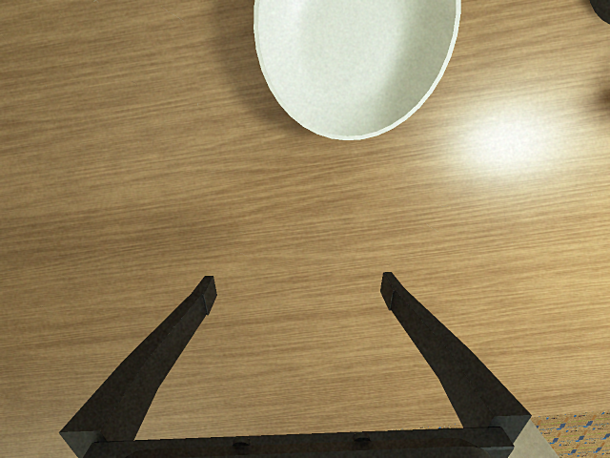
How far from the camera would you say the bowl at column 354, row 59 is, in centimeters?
18.6 centimeters.
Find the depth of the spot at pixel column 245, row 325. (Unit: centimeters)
30.0 centimeters.
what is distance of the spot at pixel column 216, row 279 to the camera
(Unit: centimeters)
27.1 centimeters.
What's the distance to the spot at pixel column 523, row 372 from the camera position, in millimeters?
339 millimeters.
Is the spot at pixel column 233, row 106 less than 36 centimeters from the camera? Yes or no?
Yes.
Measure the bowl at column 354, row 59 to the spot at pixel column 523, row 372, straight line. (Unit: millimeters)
447 millimeters.
